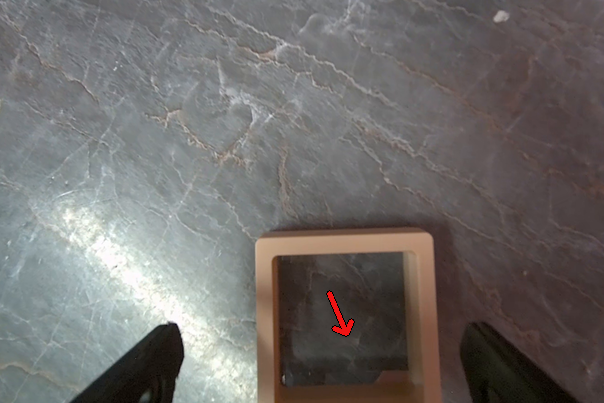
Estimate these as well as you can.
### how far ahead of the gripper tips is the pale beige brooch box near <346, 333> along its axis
0.027 m

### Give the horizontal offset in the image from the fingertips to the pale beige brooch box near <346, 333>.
0.012 m to the right

